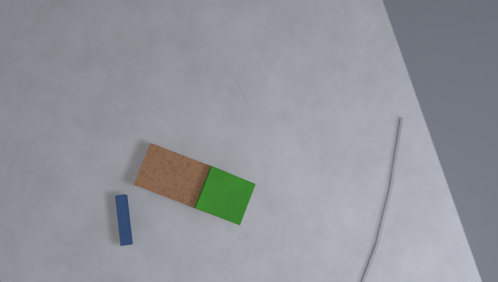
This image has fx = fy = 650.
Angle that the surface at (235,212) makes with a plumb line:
67°
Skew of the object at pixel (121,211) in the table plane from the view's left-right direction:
82°
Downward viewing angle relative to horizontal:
82°
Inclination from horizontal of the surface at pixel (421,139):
0°
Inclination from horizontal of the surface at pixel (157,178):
0°
